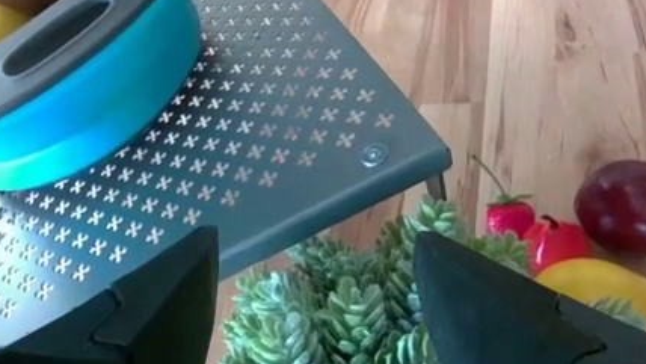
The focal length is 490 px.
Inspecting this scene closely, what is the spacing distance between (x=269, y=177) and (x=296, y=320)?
0.208 feet

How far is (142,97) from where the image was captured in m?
0.200

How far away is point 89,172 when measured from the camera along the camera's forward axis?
22.1cm

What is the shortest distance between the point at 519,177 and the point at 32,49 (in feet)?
0.945

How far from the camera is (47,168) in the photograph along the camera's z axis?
0.194 m

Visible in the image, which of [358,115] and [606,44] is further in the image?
[606,44]

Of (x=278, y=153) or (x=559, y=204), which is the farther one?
(x=559, y=204)

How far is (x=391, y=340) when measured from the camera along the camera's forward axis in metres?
0.140

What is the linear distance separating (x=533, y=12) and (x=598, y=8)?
0.149 feet

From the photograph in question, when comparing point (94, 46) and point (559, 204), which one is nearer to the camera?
point (94, 46)

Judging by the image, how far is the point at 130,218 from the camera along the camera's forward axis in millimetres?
196

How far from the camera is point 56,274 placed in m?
0.189

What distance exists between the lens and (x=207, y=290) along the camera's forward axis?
9.2cm

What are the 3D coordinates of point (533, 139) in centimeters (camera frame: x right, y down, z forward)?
(14.0, -2.8, 34.1)

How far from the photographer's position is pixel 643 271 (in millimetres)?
276

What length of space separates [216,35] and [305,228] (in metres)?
0.138

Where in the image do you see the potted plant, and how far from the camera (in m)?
(361,351), 0.145 m

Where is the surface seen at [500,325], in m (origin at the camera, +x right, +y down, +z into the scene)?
(0.026, 0.021, 0.076)
